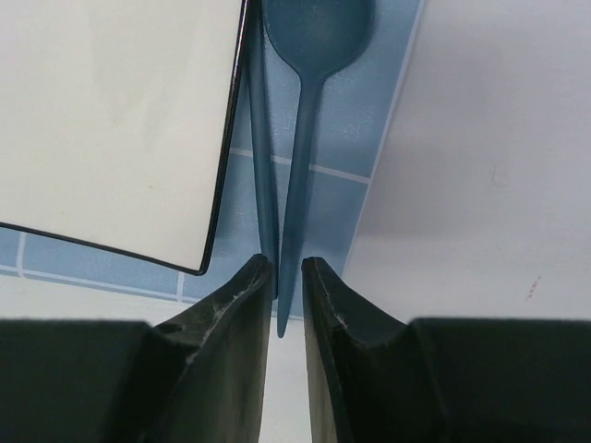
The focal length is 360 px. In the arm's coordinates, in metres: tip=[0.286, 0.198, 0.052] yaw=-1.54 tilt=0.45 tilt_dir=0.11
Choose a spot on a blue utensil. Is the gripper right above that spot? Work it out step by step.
Blue utensil: pixel (265, 191)
Spot straight below the gripper: (290, 232)
Gap right in the picture ≈ -0.011 m
Gap up in the picture ≈ 0.021 m
Picture right, in the arm's axes = (cos(yaw), sin(yaw)) = (cos(-1.54), sin(-1.54)) = (0.031, -1.000)
Picture up, in the arm's axes = (-sin(yaw), cos(yaw)) = (1.000, 0.031)
Move = gap right · picture right + gap up · picture up = -0.011 · (0.031, -1.000) + 0.021 · (1.000, 0.031) = (0.021, 0.012) m
Target = tip + move = (0.286, 0.198) + (0.021, 0.012) = (0.307, 0.210) m
Length of the move = √(0.021² + 0.012²) = 0.024 m
Lined up (within 0.02 m)? 0.024 ≥ 0.02, so no
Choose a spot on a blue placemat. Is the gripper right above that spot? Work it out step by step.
Blue placemat: pixel (360, 96)
Spot straight below the gripper: (290, 232)
Gap right in the picture ≈ 0.030 m
Gap up in the picture ≈ 0.062 m
Picture right, in the arm's axes = (cos(yaw), sin(yaw)) = (cos(-1.54), sin(-1.54)) = (0.031, -1.000)
Picture up, in the arm's axes = (-sin(yaw), cos(yaw)) = (1.000, 0.031)
Move = gap right · picture right + gap up · picture up = 0.030 · (0.031, -1.000) + 0.062 · (1.000, 0.031) = (0.063, -0.028) m
Target = tip + move = (0.286, 0.198) + (0.063, -0.028) = (0.349, 0.170) m
Length of the move = √(0.063² + (-0.028)²) = 0.069 m
Lined up (within 0.02 m)? 0.069 ≥ 0.02, so no
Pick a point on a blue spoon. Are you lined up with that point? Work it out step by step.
Blue spoon: pixel (319, 36)
Spot straight below the gripper: (290, 232)
Gap right in the picture ≈ 0.012 m
Gap up in the picture ≈ 0.086 m
Picture right, in the arm's axes = (cos(yaw), sin(yaw)) = (cos(-1.54), sin(-1.54)) = (0.031, -1.000)
Picture up, in the arm's axes = (-sin(yaw), cos(yaw)) = (1.000, 0.031)
Move = gap right · picture right + gap up · picture up = 0.012 · (0.031, -1.000) + 0.086 · (1.000, 0.031) = (0.086, -0.009) m
Target = tip + move = (0.286, 0.198) + (0.086, -0.009) = (0.372, 0.189) m
Length of the move = √(0.086² + (-0.009)²) = 0.086 m
Lined up (within 0.02 m)? 0.086 ≥ 0.02, so no
